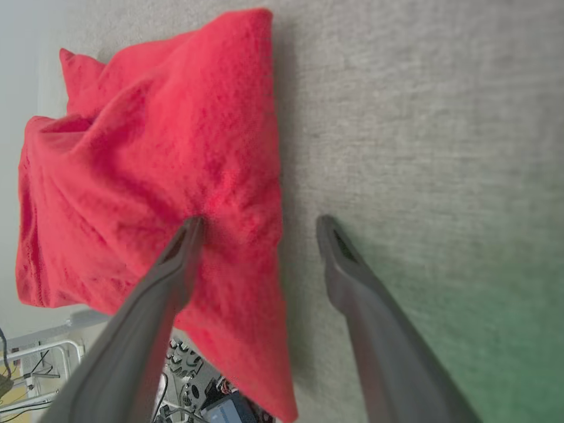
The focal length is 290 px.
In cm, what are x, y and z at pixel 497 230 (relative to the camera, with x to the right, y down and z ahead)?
(5.2, 0.5, 7.4)

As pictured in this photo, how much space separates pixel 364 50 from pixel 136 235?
11.0 centimetres

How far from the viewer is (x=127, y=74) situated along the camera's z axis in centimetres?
15.4

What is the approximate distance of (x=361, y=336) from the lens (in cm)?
7.3

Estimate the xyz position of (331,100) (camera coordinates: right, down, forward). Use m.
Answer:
(0.016, -0.036, 0.094)

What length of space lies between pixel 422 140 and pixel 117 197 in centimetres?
11.9

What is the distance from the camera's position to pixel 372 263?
0.313ft

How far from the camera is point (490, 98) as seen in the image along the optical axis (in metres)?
0.069

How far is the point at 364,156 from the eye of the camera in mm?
90

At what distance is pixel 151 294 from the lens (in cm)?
7.3

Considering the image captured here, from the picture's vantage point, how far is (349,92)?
90mm

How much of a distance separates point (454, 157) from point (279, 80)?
0.206 feet

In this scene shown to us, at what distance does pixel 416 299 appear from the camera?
89mm

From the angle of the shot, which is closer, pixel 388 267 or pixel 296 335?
pixel 388 267

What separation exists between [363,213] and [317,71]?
0.160ft

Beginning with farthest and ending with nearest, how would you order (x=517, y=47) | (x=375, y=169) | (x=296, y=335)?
1. (x=296, y=335)
2. (x=375, y=169)
3. (x=517, y=47)

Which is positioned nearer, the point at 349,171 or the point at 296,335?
the point at 349,171

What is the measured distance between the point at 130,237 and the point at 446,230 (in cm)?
11.6

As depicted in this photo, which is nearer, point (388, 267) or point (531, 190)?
point (531, 190)

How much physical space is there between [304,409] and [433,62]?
0.456 ft

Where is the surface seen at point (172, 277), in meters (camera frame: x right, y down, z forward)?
(-0.031, 0.018, 0.078)

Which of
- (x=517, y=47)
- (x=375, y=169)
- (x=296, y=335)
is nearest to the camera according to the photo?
(x=517, y=47)

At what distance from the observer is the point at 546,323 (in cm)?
7.1
